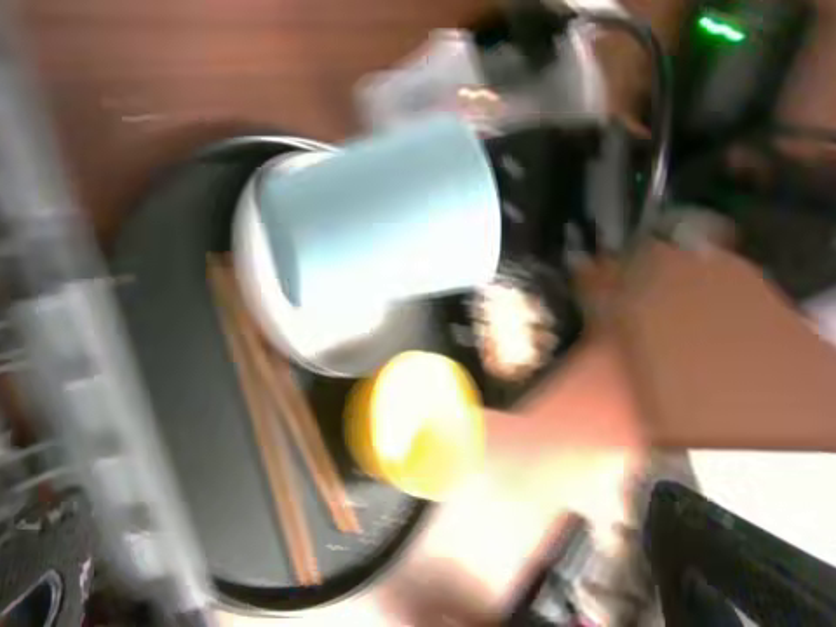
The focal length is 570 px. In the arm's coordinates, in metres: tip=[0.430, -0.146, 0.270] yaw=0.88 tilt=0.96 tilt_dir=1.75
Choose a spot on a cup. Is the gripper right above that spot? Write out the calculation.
Cup: pixel (373, 235)
Going straight down, the gripper lands at: (12, 459)
Gap right in the image ≈ 0.069 m
Gap up in the image ≈ 0.087 m
Image right, in the arm's axes = (cos(yaw), sin(yaw)) = (cos(0.88), sin(0.88)) = (0.637, 0.771)
Image up, in the arm's axes = (-sin(yaw), cos(yaw)) = (-0.771, 0.637)
Move = gap right × image right + gap up × image up = 0.069 × (0.637, 0.771) + 0.087 × (-0.771, 0.637) = (-0.023, 0.109) m
New position = tip + move = (0.430, -0.146) + (-0.023, 0.109) = (0.407, -0.037) m
Distance to move = √((-0.023)² + 0.109²) = 0.111 m
Lined up (within 0.02 m)? 0.111 ≥ 0.02, so no
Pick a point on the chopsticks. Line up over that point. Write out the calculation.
Chopsticks: pixel (272, 434)
Going straight down, the gripper lands at: (12, 459)
Gap right in the image ≈ 0.168 m
Gap up in the image ≈ 0.016 m
Image right, in the arm's axes = (cos(yaw), sin(yaw)) = (cos(0.88), sin(0.88)) = (0.637, 0.771)
Image up, in the arm's axes = (-sin(yaw), cos(yaw)) = (-0.771, 0.637)
Move = gap right × image right + gap up × image up = 0.168 × (0.637, 0.771) + 0.016 × (-0.771, 0.637) = (0.095, 0.140) m
New position = tip + move = (0.430, -0.146) + (0.095, 0.140) = (0.525, -0.006) m
Distance to move = √(0.095² + 0.140²) = 0.169 m
Lined up to begin with (within 0.02 m)? 0.169 ≥ 0.02, so no
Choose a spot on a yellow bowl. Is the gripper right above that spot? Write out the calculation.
Yellow bowl: pixel (413, 418)
Going straight down, the gripper lands at: (12, 459)
Gap right in the image ≈ 0.316 m
Gap up in the image ≈ 0.033 m
Image right, in the arm's axes = (cos(yaw), sin(yaw)) = (cos(0.88), sin(0.88)) = (0.637, 0.771)
Image up, in the arm's axes = (-sin(yaw), cos(yaw)) = (-0.771, 0.637)
Move = gap right × image right + gap up × image up = 0.316 × (0.637, 0.771) + 0.033 × (-0.771, 0.637) = (0.176, 0.265) m
New position = tip + move = (0.430, -0.146) + (0.176, 0.265) = (0.606, 0.119) m
Distance to move = √(0.176² + 0.265²) = 0.318 m
Lined up (within 0.02 m)? 0.318 ≥ 0.02, so no
